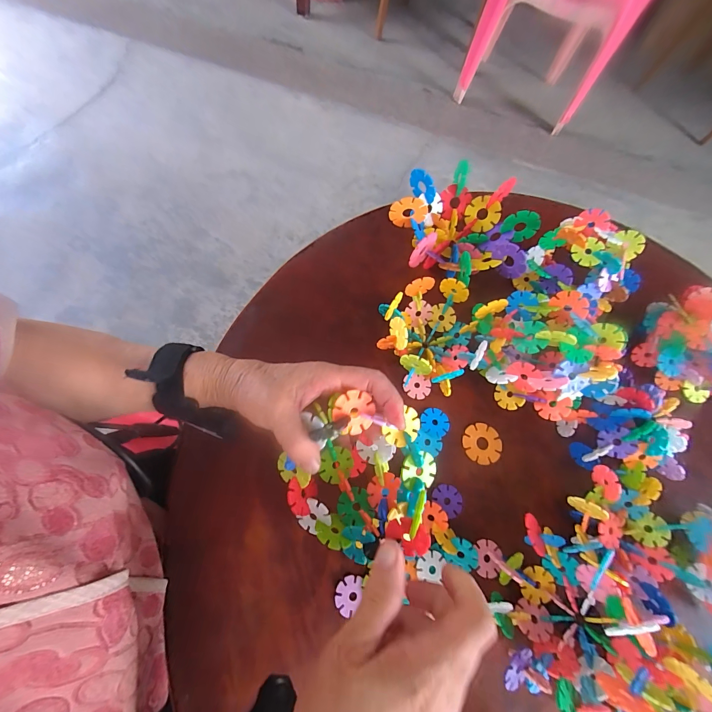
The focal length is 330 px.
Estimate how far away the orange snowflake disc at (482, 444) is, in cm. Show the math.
Edges: (482, 422), (482, 465)
Physical size ≈ 4.7 cm
Size in pixels = 465 - 422 = 43 px
Distance = focal length · physical size / size in pixels = 330 · 4.7 / 43 = 36.1 cm
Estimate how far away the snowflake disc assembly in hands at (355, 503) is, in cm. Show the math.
Edges: (358, 390), (358, 564)
Physical size ≈ 13.4 cm
Size in pixels = 564 - 390 = 174 px
Distance = focal length · physical size / size in pixels = 330 · 13.4 / 174 = 25.4 cm
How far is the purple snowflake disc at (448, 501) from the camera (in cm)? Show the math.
Edges: (436, 487), (460, 513)
Physical size ≈ 3.7 cm
Size in pixels = √((460 - 436)² + (513 - 487)²) = 35 px
Distance = focal length · physical size / size in pixels = 330 · 3.7 / 35 = 34.9 cm
